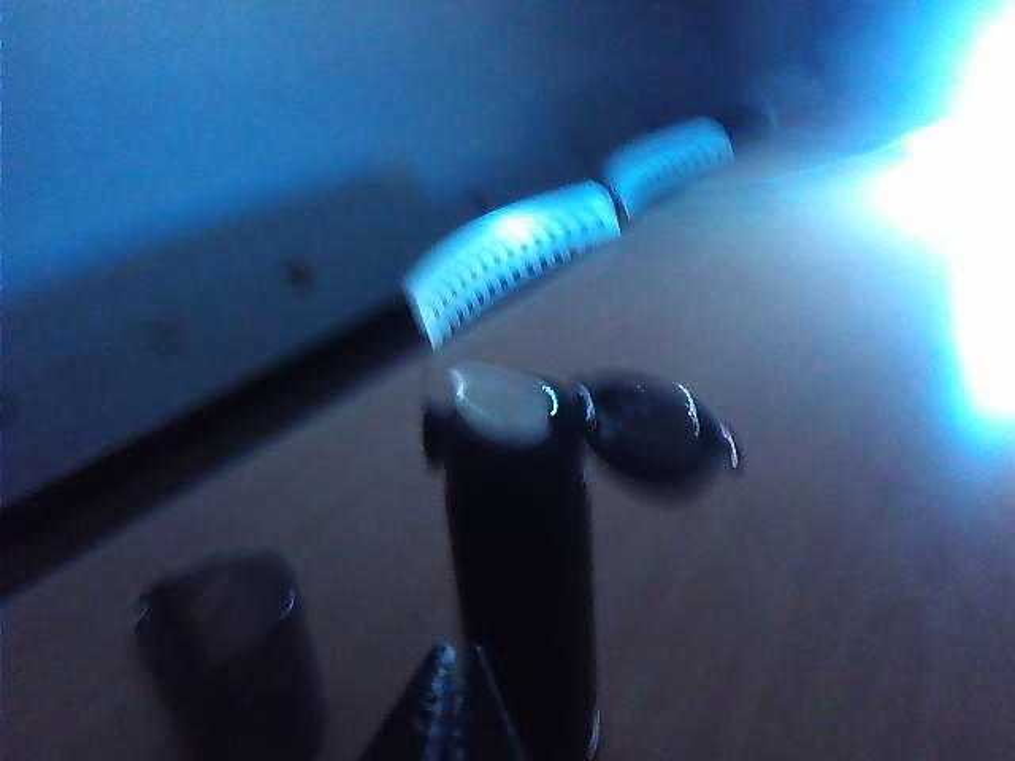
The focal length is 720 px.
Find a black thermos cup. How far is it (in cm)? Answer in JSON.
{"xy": [505, 439], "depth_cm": 27.5}
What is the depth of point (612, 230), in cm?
117.1
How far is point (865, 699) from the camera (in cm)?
38.7
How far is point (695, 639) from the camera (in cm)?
43.6
